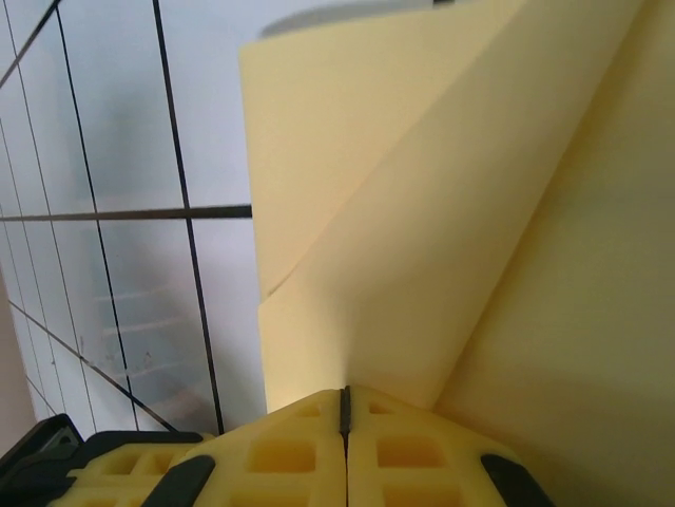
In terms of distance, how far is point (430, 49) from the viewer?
6.8cm

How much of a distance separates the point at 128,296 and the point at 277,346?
125 mm

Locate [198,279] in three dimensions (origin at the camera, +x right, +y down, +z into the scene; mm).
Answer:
(-48, 7, 145)

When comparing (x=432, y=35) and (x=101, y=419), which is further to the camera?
(x=101, y=419)

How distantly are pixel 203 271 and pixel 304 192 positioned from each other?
6.7 cm

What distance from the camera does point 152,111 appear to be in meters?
0.146

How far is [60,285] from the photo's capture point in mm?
299

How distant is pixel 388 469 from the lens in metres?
0.060

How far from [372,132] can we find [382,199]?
0.012 m

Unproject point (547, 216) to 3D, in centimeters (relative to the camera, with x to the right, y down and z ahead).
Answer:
(3.1, -0.6, 6.1)

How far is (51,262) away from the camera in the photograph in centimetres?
30.7

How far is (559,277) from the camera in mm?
62

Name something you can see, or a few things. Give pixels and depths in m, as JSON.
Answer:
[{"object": "paper", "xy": [422, 210], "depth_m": 0.072}]

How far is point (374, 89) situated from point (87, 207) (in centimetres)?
20.2

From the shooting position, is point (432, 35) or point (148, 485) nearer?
point (432, 35)

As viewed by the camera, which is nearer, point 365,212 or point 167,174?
point 365,212

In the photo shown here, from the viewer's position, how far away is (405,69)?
71 mm

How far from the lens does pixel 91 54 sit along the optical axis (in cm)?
17.6
